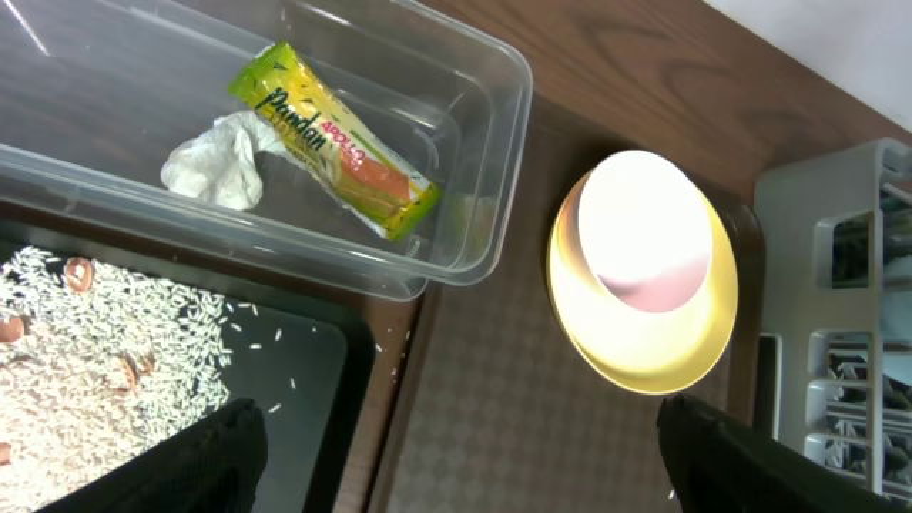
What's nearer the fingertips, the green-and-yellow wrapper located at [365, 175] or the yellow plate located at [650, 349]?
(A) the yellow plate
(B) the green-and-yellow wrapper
B

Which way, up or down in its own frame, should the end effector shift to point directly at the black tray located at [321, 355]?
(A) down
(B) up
A

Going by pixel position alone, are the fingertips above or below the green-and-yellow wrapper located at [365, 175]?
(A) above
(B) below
B

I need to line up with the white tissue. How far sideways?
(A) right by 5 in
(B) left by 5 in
B

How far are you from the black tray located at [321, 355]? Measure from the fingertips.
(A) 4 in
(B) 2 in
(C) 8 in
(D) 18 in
C

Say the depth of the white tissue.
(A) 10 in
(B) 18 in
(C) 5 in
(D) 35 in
A

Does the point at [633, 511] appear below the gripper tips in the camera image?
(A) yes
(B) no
A

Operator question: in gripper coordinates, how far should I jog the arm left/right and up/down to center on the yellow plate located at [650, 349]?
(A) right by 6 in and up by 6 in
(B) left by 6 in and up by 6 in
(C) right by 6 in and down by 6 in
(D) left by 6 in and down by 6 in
C

